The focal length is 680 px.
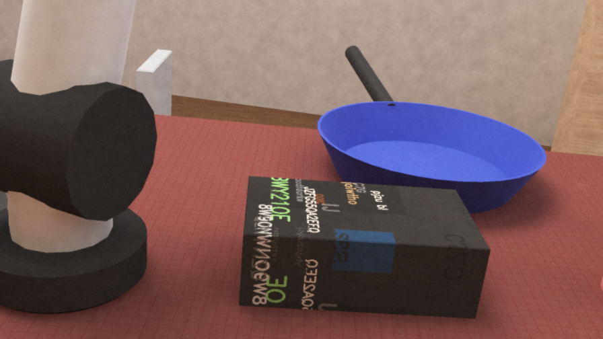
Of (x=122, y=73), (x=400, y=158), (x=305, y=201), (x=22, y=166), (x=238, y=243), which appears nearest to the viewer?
(x=22, y=166)

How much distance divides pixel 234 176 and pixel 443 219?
10.06 inches

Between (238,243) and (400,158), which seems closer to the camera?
(238,243)

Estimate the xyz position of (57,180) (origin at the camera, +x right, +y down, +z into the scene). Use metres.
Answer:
(-0.149, 0.007, 0.417)

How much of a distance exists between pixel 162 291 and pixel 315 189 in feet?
0.464

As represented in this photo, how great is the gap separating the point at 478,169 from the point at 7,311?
0.507 meters

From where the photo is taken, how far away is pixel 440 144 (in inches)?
32.45

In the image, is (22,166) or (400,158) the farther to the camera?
(400,158)

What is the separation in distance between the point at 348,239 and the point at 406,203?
83 millimetres

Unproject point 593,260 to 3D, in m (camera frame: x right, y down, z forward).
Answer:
(0.255, 0.079, 0.596)

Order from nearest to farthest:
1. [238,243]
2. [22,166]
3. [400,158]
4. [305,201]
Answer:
[22,166], [305,201], [238,243], [400,158]

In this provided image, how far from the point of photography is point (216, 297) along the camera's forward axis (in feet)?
1.616

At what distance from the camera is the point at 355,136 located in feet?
2.627

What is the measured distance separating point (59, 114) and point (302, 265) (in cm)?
18.8

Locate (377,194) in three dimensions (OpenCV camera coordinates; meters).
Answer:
(0.061, 0.020, 0.543)

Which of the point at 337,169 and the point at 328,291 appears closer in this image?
the point at 328,291

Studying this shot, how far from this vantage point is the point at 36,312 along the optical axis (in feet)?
1.485

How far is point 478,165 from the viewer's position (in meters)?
0.775

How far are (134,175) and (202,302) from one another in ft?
0.333

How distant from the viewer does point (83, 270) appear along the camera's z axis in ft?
1.479

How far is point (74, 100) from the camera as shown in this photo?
1.386 feet

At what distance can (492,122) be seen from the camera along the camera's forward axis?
2.625ft

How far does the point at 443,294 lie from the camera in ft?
1.598
